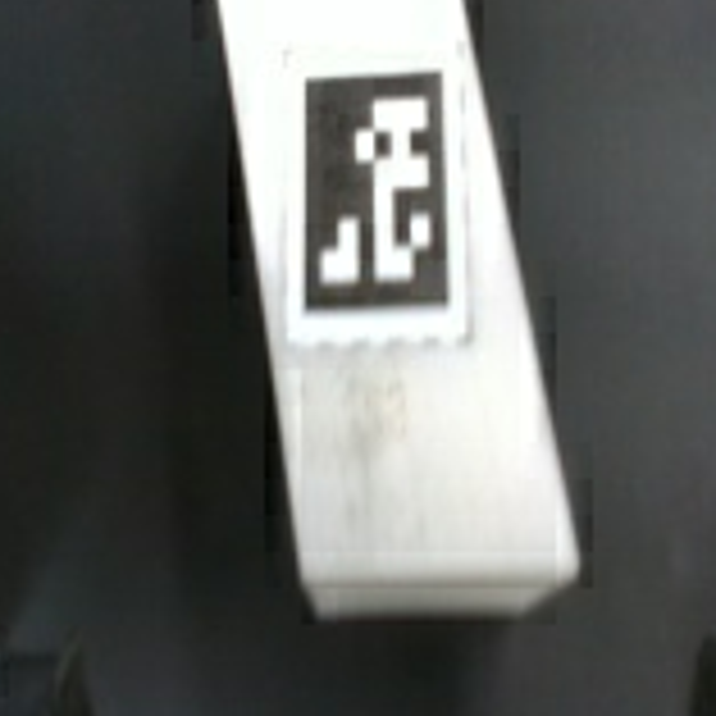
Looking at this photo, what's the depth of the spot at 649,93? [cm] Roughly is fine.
It's roughly 14cm from the lens.
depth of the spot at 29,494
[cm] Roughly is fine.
It's 13cm away.
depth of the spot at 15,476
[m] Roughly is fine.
Estimated at 0.13m.
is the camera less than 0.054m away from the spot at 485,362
No.
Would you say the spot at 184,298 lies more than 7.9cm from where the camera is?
Yes.
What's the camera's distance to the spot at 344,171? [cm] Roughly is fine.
Around 10cm.
